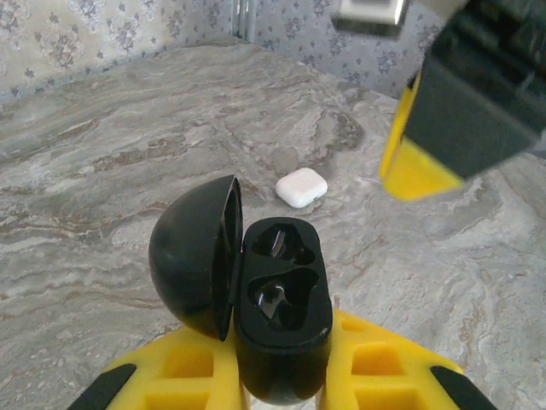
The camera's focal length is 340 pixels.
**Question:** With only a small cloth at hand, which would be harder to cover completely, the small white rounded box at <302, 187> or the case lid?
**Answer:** the small white rounded box

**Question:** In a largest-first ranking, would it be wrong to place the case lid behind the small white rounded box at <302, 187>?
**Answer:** no

